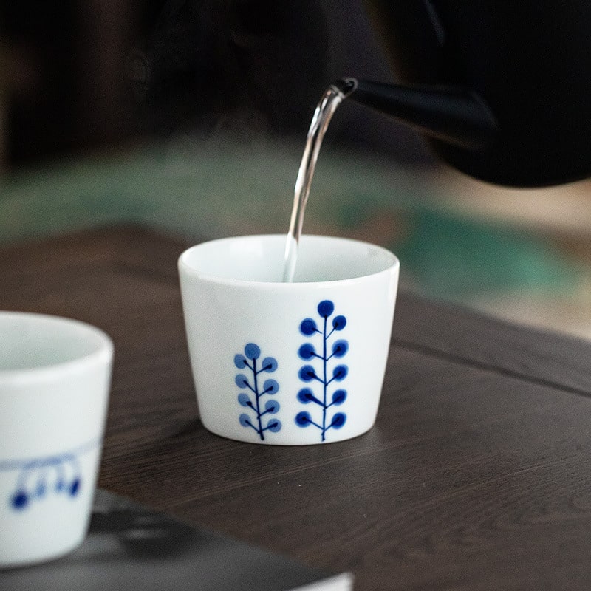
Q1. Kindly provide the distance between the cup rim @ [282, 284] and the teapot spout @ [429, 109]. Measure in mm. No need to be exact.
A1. 101 millimetres

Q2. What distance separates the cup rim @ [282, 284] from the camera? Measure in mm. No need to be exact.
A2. 609 millimetres

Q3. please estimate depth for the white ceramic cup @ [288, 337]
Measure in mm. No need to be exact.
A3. 613 millimetres

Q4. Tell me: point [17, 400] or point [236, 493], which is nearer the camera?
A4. point [17, 400]

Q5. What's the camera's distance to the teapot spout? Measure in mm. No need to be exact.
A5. 652 millimetres

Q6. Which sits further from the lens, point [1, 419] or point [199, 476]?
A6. point [199, 476]

